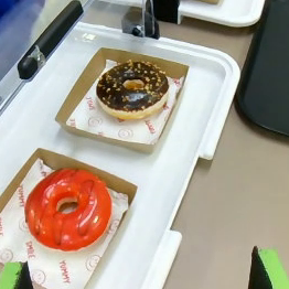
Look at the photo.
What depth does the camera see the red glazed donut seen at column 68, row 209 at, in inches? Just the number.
16.4
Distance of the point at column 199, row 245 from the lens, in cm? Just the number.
41.4
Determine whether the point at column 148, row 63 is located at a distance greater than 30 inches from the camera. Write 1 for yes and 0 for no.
0
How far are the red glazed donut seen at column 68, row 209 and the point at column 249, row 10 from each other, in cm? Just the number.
45.7
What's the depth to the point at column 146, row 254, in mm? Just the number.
402
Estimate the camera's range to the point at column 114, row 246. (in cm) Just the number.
40.8
